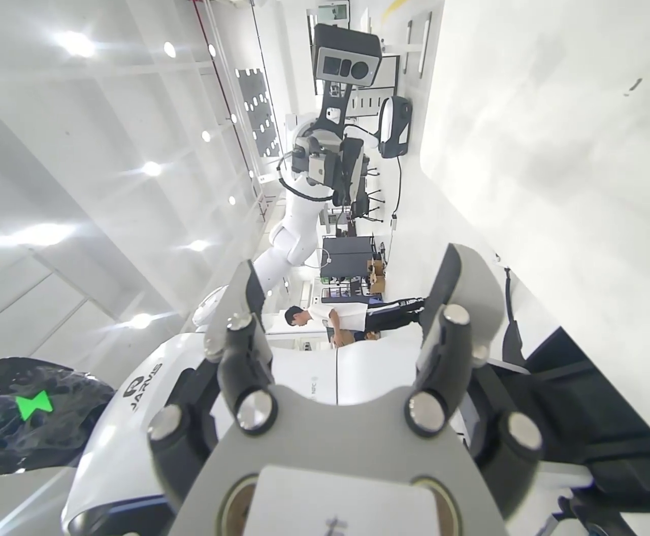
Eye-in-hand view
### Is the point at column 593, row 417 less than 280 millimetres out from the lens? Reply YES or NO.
NO.

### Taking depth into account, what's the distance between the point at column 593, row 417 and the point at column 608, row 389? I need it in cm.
Around 6.7 centimetres.

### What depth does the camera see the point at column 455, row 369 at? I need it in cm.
Around 6.7 centimetres.

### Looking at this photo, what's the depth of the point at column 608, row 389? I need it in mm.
Around 472 millimetres.

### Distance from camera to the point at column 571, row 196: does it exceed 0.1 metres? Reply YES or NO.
YES.

